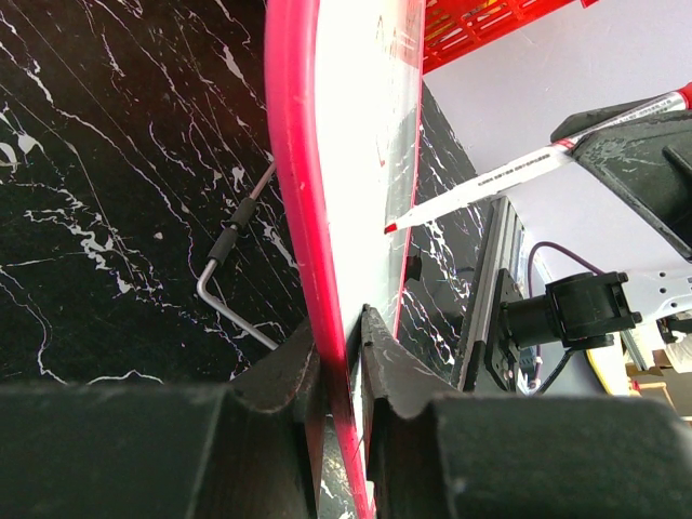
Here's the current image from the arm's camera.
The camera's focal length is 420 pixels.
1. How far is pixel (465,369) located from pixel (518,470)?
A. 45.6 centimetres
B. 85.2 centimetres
A
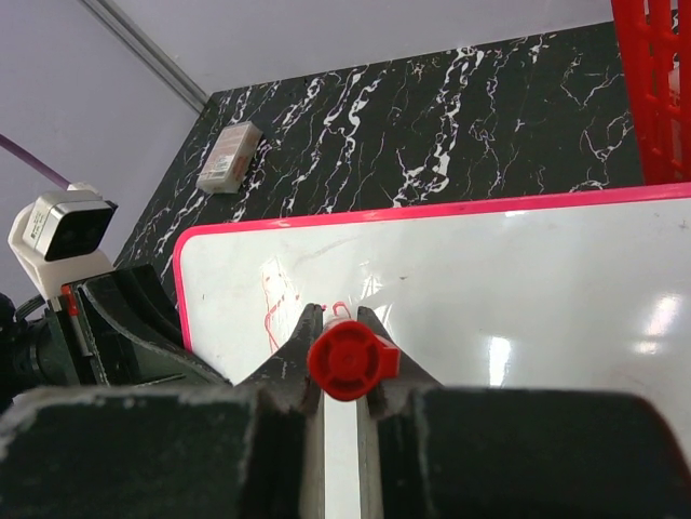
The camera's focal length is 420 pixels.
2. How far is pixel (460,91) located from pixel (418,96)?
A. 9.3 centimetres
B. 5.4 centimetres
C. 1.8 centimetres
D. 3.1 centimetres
B
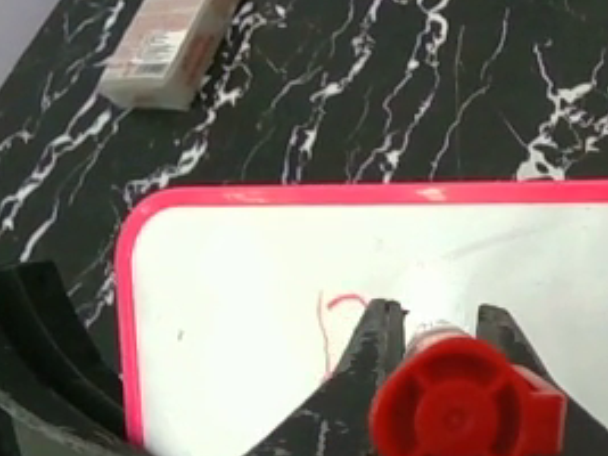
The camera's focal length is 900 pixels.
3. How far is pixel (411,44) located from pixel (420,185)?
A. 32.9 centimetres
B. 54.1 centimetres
A
